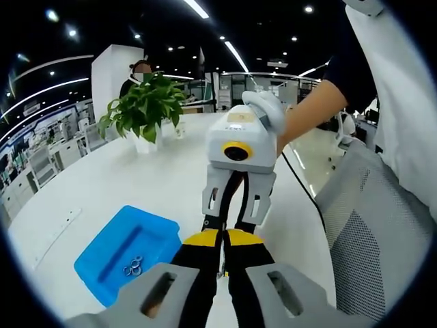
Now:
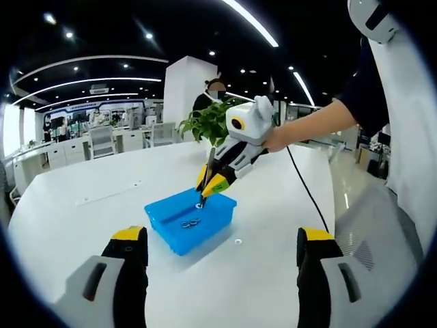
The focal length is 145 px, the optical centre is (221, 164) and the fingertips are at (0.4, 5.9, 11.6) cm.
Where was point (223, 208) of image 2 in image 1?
[165, 235]
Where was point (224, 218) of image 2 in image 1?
[171, 250]
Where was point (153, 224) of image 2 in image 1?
[89, 288]
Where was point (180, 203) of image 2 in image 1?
[116, 237]
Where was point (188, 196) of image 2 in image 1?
[122, 220]
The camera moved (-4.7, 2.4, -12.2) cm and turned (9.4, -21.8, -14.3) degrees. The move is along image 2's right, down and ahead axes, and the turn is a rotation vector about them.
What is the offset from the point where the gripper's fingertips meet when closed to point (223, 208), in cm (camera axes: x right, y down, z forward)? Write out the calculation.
Match in image 1: (165, 235)
Lens distortion: large, but it has little effect on this depth
Corrected for the turn = (165, 235) rotated by (-9.4, 21.8, 14.3) degrees = (202, 249)
Shift in y = 249 - 208 = 41 px
Pixels from centre = 249 - 164 = 85 px
Depth = (focal length × move down - pixels from centre × move ahead) / shift = (145 × 2.4 - 85 × (-12.2)) / 41 = (348 - (-1037)) / 41 = 1385 / 41 = 33.8 cm
Right of the camera ≈ 0.5 cm
Down from the camera ≈ 10.7 cm
Offset = (right, down, depth) - fingertips = (0.5, 10.7, 33.8) - (0.4, 5.9, 11.6) = (0.1, 4.8, 22.2) cm
Between the fingers? no
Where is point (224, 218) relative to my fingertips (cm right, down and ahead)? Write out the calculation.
Match in image 1: (171, 250)
Lens distortion: too large to triangulate
Estimated depth ≈ 29.1 cm
Right of the camera ≈ 0.8 cm
Down from the camera ≈ 11.4 cm
Offset = (right, down, depth) - fingertips = (0.8, 11.4, 29.1) - (0.4, 5.9, 11.6) = (0.4, 5.5, 17.5) cm
Between the fingers? no
